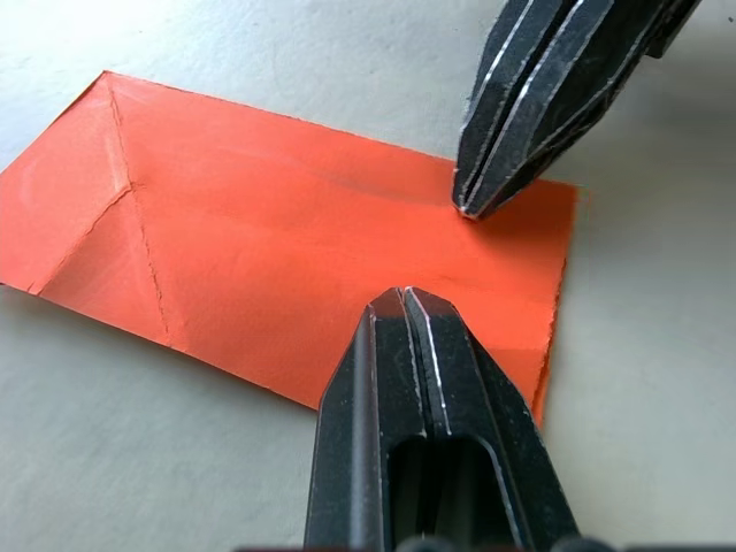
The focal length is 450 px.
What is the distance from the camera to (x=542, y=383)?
3.78 inches

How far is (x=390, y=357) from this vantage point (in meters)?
0.065

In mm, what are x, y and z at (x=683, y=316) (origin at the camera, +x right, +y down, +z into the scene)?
(72, 10, 103)

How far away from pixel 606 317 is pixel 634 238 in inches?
0.90

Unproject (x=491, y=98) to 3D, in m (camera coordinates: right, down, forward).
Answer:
(0.027, -0.039, 0.099)

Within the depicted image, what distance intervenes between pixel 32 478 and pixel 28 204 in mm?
65

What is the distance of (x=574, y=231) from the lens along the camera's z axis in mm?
111

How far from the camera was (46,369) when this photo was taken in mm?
97

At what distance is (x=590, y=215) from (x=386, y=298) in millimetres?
64

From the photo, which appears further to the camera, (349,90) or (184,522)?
(349,90)

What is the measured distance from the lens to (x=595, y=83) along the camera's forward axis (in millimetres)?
91

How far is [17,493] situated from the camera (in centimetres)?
8.8

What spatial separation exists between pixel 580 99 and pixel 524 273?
3.9 centimetres

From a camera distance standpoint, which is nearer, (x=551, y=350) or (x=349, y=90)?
(x=551, y=350)

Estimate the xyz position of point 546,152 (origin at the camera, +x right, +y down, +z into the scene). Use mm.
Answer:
(39, -27, 98)

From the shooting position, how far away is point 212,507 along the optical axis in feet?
0.279

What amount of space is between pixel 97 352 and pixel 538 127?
106 mm

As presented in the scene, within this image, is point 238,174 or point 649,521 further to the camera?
point 238,174

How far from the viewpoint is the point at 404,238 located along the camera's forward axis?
0.362 ft

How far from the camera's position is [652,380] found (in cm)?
9.7
